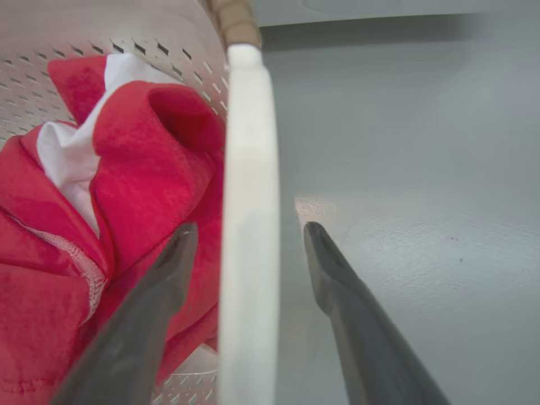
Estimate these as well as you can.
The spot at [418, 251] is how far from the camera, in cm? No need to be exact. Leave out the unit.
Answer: 18
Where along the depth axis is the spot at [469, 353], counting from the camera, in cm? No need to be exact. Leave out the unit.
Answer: 16
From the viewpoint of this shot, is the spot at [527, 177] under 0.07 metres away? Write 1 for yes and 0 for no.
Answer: 0
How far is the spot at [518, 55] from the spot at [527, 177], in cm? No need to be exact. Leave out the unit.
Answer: 8
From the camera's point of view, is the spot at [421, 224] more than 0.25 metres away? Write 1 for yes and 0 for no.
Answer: 0
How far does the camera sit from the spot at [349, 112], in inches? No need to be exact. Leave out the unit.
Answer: 8
